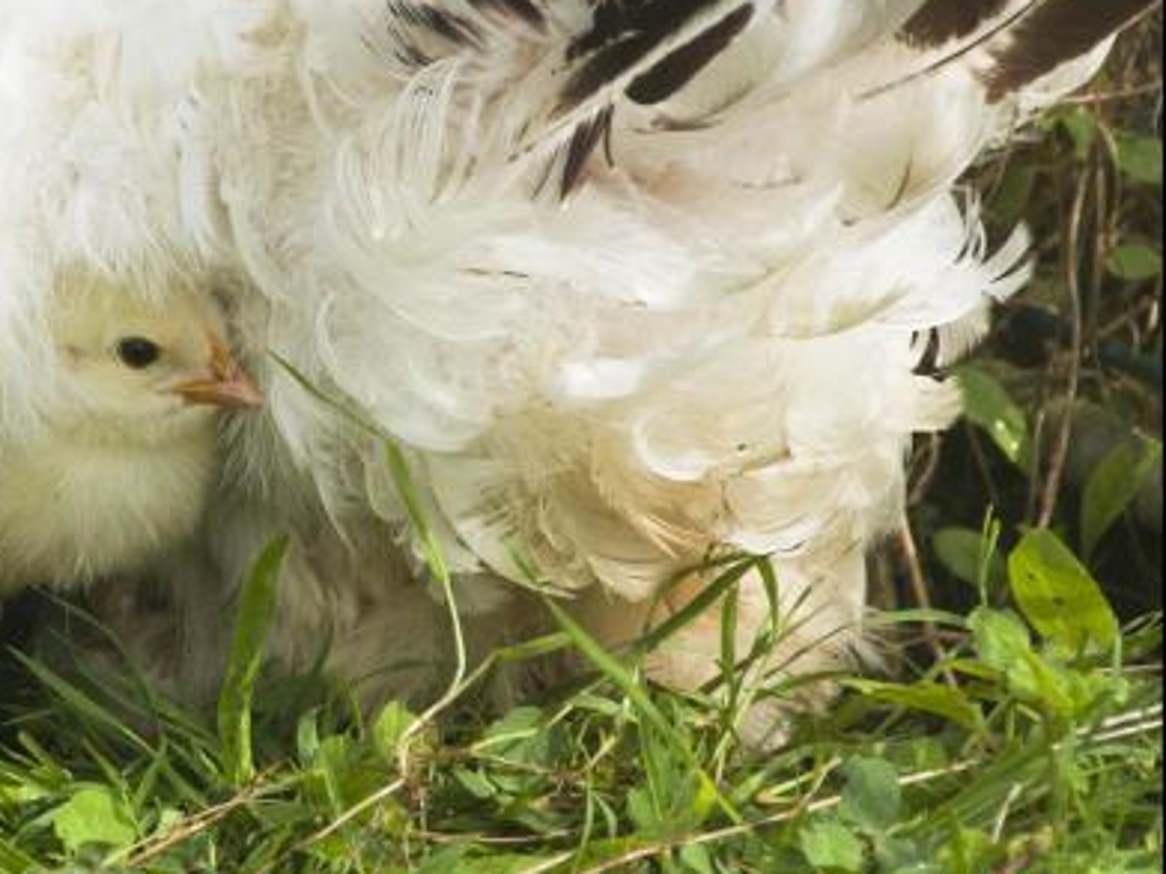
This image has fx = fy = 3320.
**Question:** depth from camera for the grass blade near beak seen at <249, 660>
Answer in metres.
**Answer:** 0.625 m

